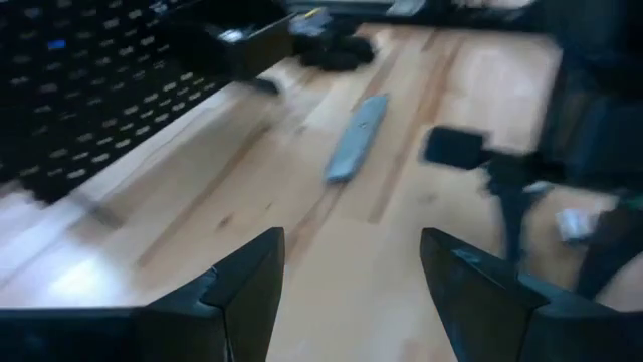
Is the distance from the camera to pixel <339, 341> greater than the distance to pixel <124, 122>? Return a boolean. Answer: false
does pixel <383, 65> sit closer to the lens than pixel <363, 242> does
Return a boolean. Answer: false
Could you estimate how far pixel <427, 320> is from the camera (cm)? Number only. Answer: 21.5
